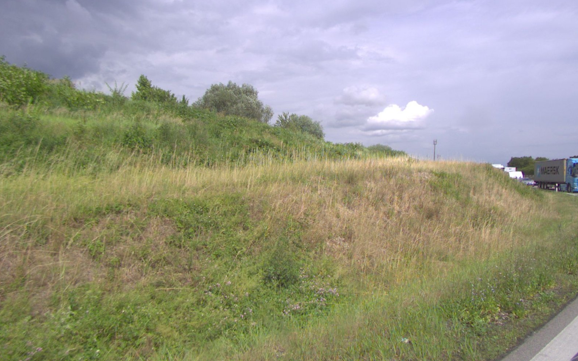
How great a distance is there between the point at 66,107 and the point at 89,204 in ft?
43.2

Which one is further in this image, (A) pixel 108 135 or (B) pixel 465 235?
(A) pixel 108 135

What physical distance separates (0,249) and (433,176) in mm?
13949

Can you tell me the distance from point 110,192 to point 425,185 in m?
11.0

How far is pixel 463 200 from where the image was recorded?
13.9 metres

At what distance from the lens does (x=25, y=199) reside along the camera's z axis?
4.97 m

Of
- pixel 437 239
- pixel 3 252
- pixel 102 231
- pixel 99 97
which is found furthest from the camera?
pixel 99 97

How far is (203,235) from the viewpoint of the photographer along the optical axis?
20.0 feet

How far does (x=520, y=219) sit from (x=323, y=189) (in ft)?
34.3

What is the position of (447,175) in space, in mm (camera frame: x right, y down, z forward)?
(7009, -222, 16052)

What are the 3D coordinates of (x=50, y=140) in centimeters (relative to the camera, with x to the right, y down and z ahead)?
(-680, -109, 1038)

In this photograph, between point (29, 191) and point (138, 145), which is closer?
point (29, 191)

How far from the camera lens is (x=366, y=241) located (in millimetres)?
8193

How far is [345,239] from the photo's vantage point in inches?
322

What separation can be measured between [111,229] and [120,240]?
282 millimetres

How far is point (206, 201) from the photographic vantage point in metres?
6.72

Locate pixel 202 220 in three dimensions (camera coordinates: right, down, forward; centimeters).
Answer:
(-149, 66, 628)

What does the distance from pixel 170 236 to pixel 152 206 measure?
0.80m

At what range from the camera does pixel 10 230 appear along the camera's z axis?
4651mm

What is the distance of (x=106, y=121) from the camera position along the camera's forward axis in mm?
14077

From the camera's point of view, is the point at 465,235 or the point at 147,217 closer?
the point at 147,217

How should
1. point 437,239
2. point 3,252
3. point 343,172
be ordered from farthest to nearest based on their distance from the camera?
point 343,172
point 437,239
point 3,252

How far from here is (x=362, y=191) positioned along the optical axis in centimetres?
1025
